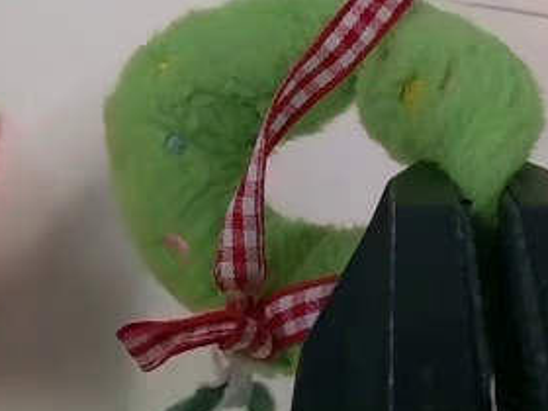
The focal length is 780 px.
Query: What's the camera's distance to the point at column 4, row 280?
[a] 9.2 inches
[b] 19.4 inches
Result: [a]
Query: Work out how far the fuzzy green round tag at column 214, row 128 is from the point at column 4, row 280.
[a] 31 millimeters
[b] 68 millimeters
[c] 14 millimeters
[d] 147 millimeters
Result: [d]
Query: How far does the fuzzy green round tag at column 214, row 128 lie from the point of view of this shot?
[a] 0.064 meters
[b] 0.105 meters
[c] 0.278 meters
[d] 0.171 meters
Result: [b]
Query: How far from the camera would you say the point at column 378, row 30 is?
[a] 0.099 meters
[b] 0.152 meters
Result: [a]
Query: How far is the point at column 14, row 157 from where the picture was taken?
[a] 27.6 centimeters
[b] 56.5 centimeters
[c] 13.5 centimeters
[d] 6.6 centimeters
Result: [a]
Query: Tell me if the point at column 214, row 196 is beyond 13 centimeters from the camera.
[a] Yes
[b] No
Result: [b]
